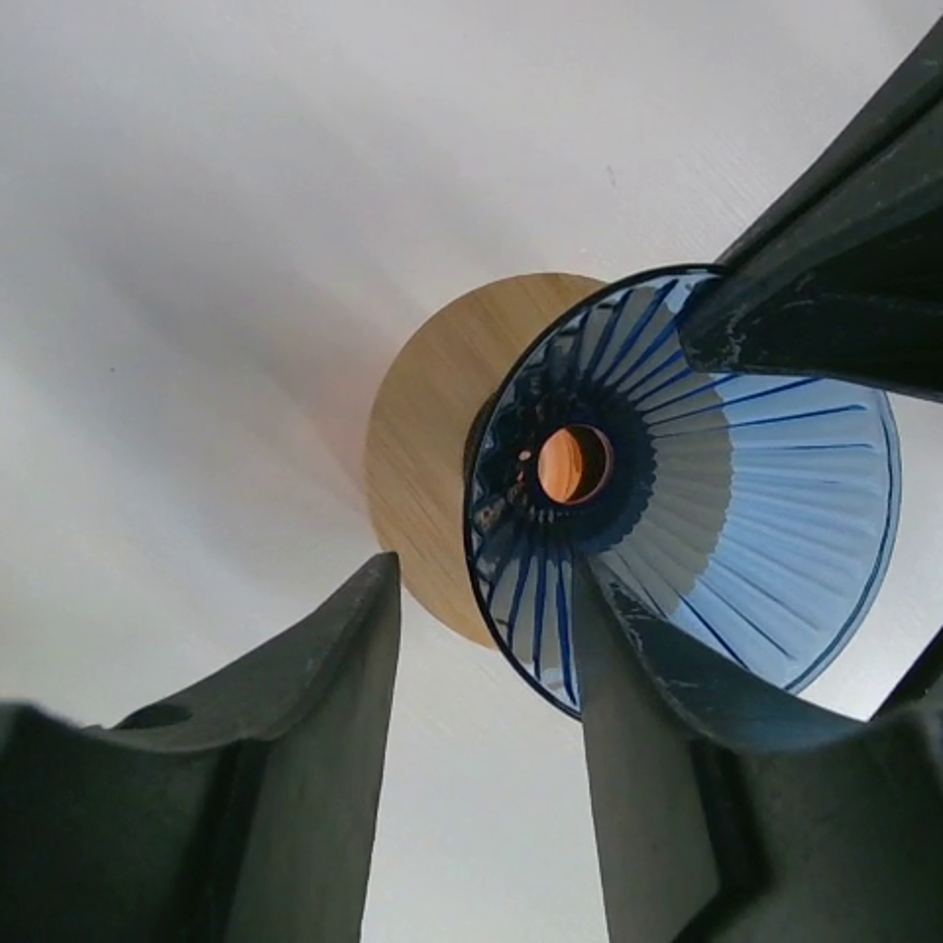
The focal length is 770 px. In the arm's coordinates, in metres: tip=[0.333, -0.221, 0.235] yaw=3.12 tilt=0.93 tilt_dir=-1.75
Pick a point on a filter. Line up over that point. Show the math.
Filter: pixel (737, 496)
Going straight down, the gripper lands at: (432, 545)
Error right in the image ~ 0.072 m
Error up in the image ~ 0.014 m
Image right, in the arm's axes = (cos(yaw), sin(yaw)) = (cos(3.12), sin(3.12)) = (-1.000, 0.022)
Image up, in the arm's axes = (-sin(yaw), cos(yaw)) = (-0.022, -1.000)
Move = error right * image right + error up * image up = 0.072 * (-1.000, 0.022) + 0.014 * (-0.022, -1.000) = (-0.072, -0.012) m
Target = tip + move = (0.333, -0.221) + (-0.072, -0.012) = (0.261, -0.233) m
Distance to move = sqrt((-0.072)**2 + (-0.012)**2) = 0.073 m
Lined up before moving (within 0.02 m)? 0.073 >= 0.02, so no
